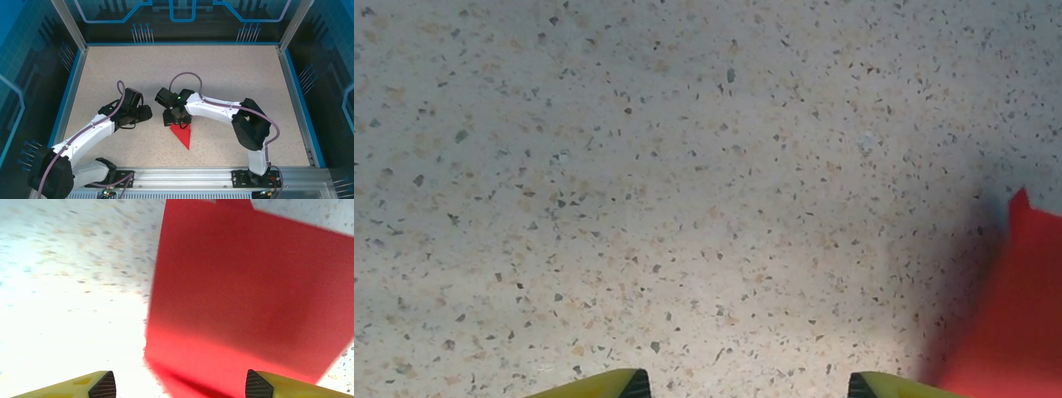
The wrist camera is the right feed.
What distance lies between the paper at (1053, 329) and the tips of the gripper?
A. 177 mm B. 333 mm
A. 177 mm
